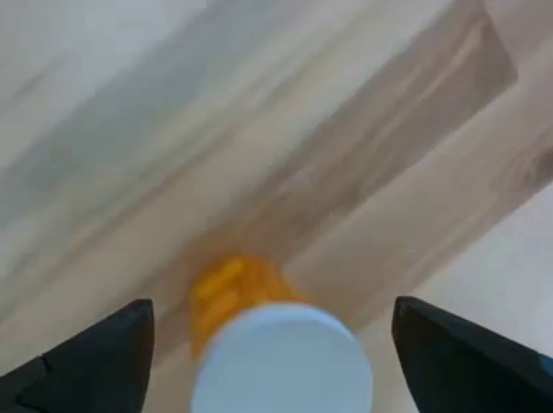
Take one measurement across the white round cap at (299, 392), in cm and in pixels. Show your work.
Real size ~ 4.5 cm
Opposite edges: (194, 392), (371, 392)
Apparent size = 371 - 194 = 177 px
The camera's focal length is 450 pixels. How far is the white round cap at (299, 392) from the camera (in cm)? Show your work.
Depth = focal length * real size / apparent size = 450 * 4.5 / 177 = 11.4 cm
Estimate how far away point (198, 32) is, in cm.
14.1
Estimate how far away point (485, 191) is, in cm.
17.4
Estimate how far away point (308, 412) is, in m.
0.113
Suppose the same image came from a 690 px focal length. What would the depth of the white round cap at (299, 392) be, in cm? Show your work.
Depth = focal length * real size / apparent size = 690 * 4.5 / 177 = 17.5 cm
